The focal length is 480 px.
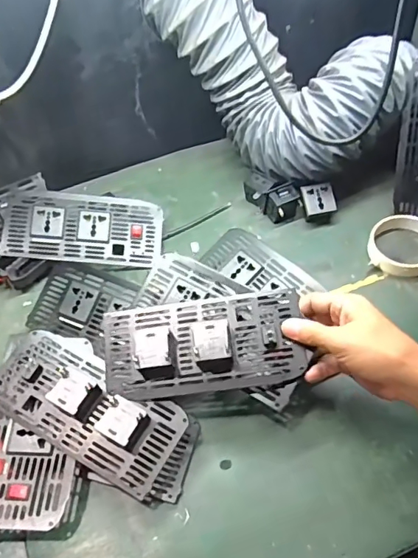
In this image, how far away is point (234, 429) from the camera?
46.0cm

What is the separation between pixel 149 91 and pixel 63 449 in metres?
0.493

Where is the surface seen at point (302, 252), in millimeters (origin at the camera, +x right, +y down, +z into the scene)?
(116, -29, 599)

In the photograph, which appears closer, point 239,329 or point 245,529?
point 245,529

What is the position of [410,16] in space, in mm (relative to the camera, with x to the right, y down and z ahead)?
(294, -375, 756)

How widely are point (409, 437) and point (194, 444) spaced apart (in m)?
0.207

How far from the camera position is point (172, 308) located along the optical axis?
0.473 metres

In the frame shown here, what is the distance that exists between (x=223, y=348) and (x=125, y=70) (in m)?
0.413

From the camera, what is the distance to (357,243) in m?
0.598

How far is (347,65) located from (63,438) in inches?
19.99

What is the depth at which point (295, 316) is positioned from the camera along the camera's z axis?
0.447 m

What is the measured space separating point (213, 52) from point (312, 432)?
0.453 meters

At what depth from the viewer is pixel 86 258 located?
59.8 cm

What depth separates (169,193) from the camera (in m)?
0.690

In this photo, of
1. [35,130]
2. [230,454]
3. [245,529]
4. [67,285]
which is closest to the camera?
[245,529]

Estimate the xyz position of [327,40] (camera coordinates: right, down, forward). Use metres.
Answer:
(0.168, -0.328, 0.727)

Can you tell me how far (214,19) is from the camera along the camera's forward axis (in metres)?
0.586

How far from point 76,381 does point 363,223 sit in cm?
39.8

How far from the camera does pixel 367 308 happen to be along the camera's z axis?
0.415 m

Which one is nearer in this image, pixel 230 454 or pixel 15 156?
pixel 230 454

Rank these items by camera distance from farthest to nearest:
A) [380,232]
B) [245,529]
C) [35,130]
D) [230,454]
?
[35,130]
[380,232]
[230,454]
[245,529]

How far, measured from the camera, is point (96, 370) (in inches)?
18.15

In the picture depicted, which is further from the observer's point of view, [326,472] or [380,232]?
[380,232]
